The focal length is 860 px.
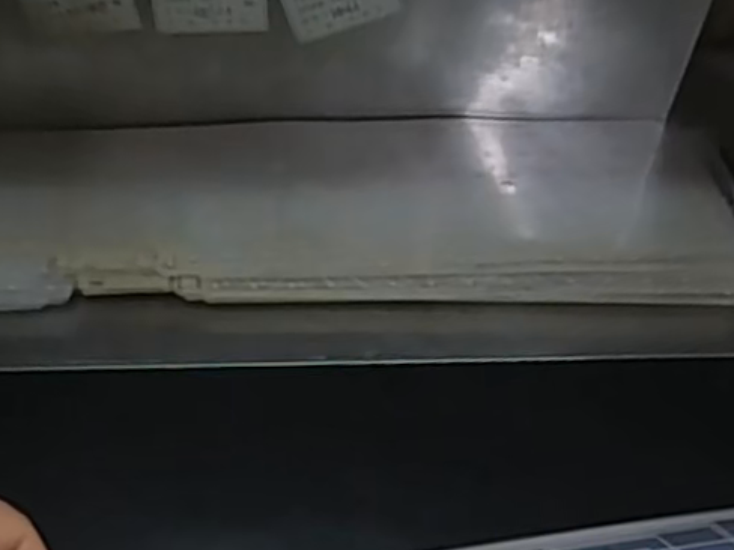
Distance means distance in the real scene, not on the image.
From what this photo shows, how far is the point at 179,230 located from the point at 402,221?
115 mm

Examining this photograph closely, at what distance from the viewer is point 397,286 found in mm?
424

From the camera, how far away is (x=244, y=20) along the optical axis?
1.517 feet

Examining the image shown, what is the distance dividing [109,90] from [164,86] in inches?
1.24

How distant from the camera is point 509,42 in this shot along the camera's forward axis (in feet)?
1.576

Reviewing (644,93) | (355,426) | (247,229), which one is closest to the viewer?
(355,426)

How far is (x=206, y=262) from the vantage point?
0.422 m

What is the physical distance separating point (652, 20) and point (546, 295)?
6.78 inches

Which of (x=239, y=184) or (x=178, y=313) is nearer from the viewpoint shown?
(x=178, y=313)

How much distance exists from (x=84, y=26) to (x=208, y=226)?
131 mm

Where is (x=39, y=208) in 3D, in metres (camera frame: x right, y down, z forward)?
(-0.174, -0.036, 0.446)

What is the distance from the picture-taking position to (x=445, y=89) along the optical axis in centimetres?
50.3

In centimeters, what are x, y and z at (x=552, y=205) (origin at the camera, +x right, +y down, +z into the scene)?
(9.7, -3.7, 46.1)

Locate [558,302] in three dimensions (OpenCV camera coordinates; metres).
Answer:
(0.093, 0.014, 0.424)

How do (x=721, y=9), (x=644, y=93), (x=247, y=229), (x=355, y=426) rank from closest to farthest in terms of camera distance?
(x=355, y=426)
(x=247, y=229)
(x=644, y=93)
(x=721, y=9)

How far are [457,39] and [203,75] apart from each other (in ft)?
0.474

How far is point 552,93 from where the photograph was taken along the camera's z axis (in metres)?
0.511

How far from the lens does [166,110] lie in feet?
1.640

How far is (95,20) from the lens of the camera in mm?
454

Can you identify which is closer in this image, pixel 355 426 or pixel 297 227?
pixel 355 426

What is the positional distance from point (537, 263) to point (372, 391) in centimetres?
11.0

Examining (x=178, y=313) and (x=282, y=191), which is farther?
(x=282, y=191)

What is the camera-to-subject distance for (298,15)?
0.462 metres
